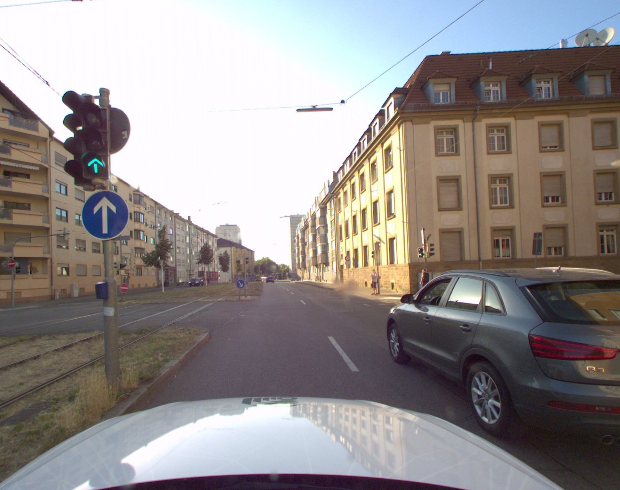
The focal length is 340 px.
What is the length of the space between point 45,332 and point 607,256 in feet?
99.4

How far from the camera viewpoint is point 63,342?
7.23 metres

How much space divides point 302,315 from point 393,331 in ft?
21.3

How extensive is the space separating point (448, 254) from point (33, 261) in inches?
1370

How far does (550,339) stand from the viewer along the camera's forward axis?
282cm

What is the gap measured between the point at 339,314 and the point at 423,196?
534 inches

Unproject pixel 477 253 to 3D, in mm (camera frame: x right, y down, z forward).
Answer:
(10419, 607, 23239)

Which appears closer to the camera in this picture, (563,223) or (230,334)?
(230,334)

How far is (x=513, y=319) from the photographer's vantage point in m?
3.23

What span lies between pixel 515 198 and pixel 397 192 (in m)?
7.17

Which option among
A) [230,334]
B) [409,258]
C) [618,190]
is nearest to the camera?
[230,334]

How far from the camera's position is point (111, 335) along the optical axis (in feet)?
26.7

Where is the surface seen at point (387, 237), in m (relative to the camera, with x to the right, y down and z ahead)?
(5.63, -0.52, 26.60)

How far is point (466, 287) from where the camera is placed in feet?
14.1

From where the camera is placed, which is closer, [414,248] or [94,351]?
[94,351]

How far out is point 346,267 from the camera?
39.4 meters

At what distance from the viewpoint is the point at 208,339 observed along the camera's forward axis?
7529mm

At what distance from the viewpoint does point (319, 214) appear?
52299mm

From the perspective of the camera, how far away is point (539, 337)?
292cm

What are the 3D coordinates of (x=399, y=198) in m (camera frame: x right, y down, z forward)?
(5.80, -3.03, 24.10)

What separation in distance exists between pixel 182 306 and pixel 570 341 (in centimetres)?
1633

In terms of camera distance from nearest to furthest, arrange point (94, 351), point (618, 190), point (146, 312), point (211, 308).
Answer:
point (94, 351) < point (146, 312) < point (211, 308) < point (618, 190)

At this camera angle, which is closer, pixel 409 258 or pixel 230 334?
pixel 230 334
